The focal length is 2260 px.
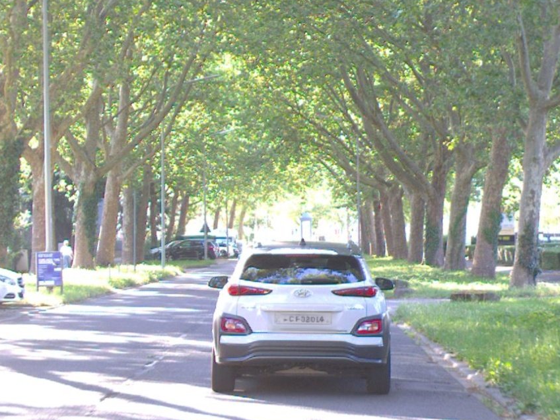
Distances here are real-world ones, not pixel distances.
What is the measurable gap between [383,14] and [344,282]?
56.9 meters

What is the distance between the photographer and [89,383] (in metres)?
24.6

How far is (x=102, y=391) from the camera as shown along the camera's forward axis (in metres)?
23.4

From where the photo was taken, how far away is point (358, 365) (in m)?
21.8

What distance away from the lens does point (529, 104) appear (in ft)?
210

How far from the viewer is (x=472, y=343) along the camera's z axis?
3183 centimetres

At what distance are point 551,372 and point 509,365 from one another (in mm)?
2159

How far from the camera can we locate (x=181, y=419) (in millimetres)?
19564

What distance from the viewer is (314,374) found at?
2266 centimetres

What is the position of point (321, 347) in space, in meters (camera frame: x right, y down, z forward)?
(0.40, 1.32, 21.80)

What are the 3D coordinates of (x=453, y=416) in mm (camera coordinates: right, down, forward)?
(1577, 1862, 20508)

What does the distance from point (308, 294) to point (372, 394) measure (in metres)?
1.58

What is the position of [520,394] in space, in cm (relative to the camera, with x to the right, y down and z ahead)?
(245, 187, 2303)

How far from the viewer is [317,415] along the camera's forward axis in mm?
20449

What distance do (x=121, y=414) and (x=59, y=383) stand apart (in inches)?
177

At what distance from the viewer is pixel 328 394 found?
74.7 ft
